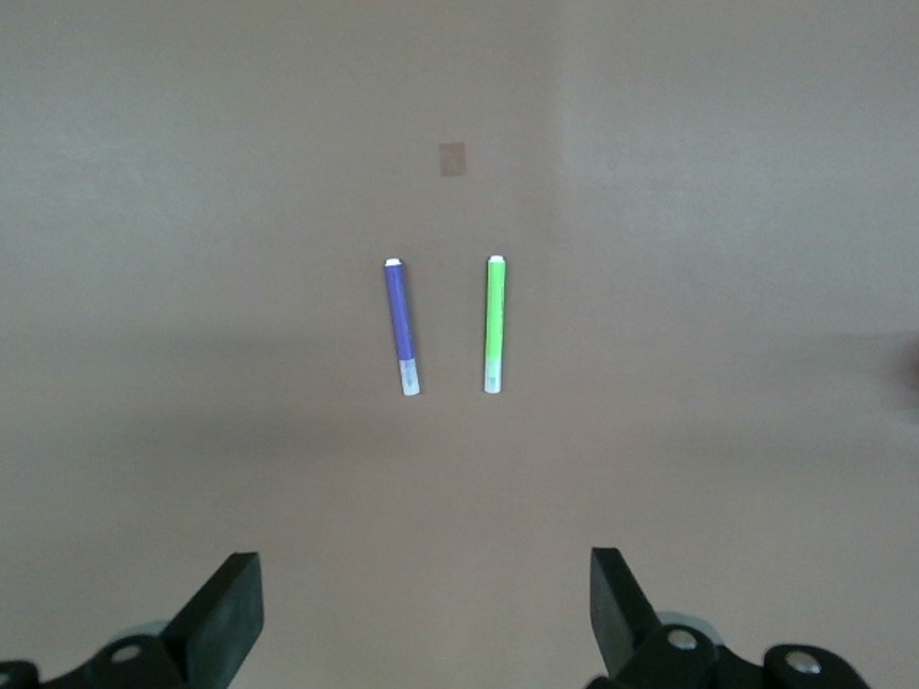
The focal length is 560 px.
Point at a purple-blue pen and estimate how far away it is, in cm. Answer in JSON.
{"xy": [394, 269], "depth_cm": 52.6}
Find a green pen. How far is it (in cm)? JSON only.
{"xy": [496, 264], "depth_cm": 52.6}
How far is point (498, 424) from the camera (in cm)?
56.1
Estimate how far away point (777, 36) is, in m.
0.499
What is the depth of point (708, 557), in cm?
58.8
